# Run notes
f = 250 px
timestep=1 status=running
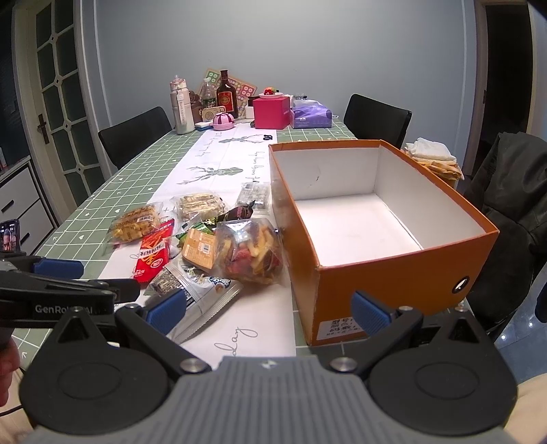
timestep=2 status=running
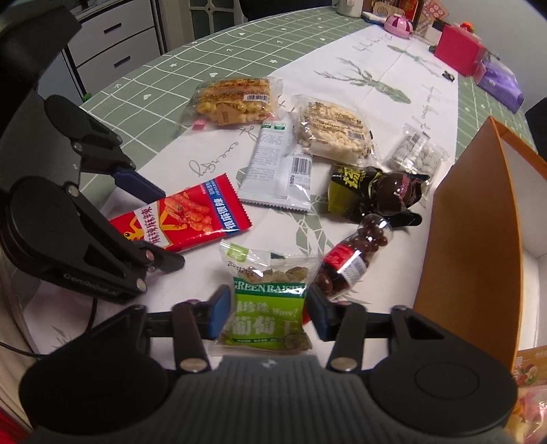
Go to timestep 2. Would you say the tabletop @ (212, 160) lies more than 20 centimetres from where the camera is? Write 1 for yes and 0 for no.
1
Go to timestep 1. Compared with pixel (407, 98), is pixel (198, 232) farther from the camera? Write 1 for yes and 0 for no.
0
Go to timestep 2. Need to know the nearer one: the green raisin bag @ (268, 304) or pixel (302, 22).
the green raisin bag @ (268, 304)
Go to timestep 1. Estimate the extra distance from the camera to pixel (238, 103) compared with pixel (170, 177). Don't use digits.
fifty-two centimetres
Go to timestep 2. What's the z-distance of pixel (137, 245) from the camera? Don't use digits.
fourteen centimetres
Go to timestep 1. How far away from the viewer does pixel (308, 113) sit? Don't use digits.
eighty-seven centimetres
